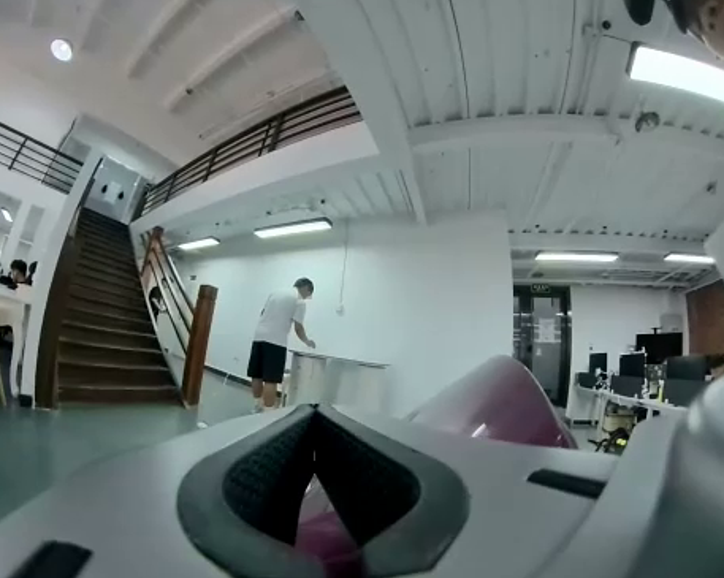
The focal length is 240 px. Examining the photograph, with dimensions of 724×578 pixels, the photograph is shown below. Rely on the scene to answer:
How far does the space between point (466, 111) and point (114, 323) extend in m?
4.031

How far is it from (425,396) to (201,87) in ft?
24.194

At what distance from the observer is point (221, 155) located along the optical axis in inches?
118.84

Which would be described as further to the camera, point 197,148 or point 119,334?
point 197,148

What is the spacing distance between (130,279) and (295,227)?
275.2cm

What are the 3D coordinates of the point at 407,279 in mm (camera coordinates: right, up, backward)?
(534, 109, -2816)

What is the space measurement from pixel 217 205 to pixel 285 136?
1.184 meters

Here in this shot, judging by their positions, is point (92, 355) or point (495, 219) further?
point (495, 219)

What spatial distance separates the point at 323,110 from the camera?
2.411 m

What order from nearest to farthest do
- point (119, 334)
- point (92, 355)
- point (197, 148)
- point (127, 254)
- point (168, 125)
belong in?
1. point (92, 355)
2. point (119, 334)
3. point (127, 254)
4. point (168, 125)
5. point (197, 148)

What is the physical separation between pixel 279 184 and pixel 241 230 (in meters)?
1.956

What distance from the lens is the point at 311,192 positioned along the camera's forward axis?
2.662 metres

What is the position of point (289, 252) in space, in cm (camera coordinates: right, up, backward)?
(-109.1, 55.9, -347.5)

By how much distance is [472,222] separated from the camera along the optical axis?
2.716 m

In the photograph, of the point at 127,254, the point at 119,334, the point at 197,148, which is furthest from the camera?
the point at 197,148

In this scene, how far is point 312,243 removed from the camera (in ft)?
11.032

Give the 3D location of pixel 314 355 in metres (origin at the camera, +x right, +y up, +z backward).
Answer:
(-0.490, -0.713, -2.455)

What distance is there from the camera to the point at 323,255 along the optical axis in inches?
128.15

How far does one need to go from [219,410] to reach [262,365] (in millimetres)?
684

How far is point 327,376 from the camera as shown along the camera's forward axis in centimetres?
282.3

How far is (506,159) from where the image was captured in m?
1.926

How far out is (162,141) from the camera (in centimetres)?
415.9

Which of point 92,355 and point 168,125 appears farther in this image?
point 168,125
